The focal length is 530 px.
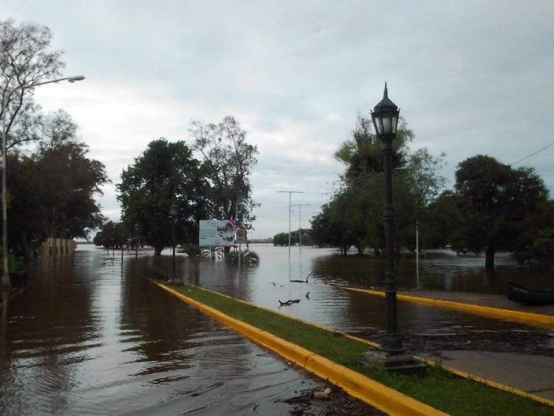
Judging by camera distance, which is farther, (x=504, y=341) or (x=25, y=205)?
(x=25, y=205)

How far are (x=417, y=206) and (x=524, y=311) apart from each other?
13980 mm

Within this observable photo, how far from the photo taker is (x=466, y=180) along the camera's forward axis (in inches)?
1555

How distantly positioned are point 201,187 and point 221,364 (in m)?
49.5

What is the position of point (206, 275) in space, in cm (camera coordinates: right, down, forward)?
(-383, 370, 2903)

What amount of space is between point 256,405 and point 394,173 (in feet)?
81.1

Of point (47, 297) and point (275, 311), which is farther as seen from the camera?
point (47, 297)

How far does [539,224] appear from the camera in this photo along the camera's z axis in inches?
1366

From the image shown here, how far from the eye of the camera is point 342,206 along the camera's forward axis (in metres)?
28.7

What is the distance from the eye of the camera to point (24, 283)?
22.9 meters

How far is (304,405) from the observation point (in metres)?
5.79

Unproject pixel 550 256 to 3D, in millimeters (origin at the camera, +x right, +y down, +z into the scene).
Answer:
(17256, 3053, 33500)

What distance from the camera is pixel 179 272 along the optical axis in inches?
1278

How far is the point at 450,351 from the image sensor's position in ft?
27.4

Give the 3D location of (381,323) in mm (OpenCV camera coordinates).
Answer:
(2333, 2581, 11883)

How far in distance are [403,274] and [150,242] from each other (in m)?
34.5

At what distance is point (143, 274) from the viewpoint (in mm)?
28484

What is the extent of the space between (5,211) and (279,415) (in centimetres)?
1698

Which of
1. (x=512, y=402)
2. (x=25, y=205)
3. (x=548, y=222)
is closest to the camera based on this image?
(x=512, y=402)

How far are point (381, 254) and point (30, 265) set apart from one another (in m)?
38.2

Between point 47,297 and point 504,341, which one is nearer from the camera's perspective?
point 504,341

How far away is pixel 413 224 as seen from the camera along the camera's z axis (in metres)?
26.8

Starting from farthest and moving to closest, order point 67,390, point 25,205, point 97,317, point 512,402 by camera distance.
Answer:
point 25,205
point 97,317
point 67,390
point 512,402
